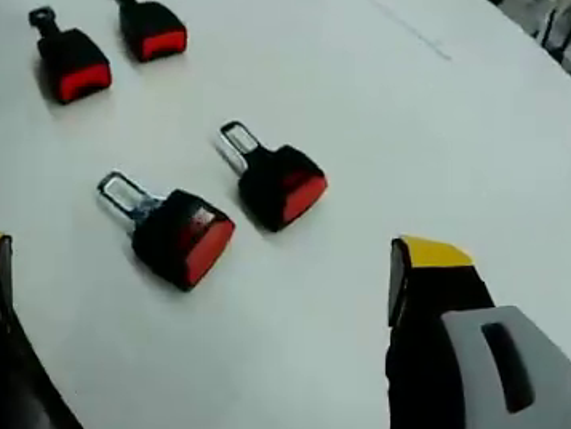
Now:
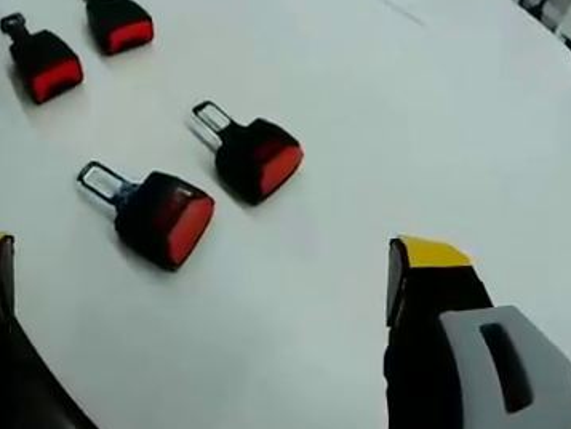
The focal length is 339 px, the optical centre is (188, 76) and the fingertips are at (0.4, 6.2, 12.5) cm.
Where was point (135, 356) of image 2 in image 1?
[141, 371]
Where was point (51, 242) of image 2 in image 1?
[65, 251]
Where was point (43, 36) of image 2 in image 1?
[74, 34]
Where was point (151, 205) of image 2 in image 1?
[172, 225]
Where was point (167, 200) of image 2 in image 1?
[188, 221]
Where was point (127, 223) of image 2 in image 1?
[145, 240]
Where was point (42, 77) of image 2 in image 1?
[69, 77]
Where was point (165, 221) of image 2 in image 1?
[185, 243]
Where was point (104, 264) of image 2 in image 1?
[117, 279]
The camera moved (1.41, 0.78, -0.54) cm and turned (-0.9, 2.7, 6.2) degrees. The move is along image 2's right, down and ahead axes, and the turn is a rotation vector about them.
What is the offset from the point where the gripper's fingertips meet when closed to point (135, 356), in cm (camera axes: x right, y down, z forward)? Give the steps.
Match in image 1: (141, 371)
Lens distortion: too large to triangulate
Estimated depth: about 14.3 cm
Right of the camera: about -3.0 cm
Down from the camera: about 16.0 cm
Offset = (right, down, depth) - fingertips = (-3.0, 16.0, 14.3) - (0.4, 6.2, 12.5) = (-3.4, 9.8, 1.8) cm
Would closing now pinch that exact spot? no
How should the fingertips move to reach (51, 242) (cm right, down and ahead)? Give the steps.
Match in image 1: (65, 251)
Lens distortion: too large to triangulate
Estimated depth: about 19.0 cm
Right of the camera: about -8.9 cm
Down from the camera: about 10.9 cm
Offset = (right, down, depth) - fingertips = (-8.9, 10.9, 19.0) - (0.4, 6.2, 12.5) = (-9.3, 4.7, 6.5) cm
Would closing now pinch that exact spot? no
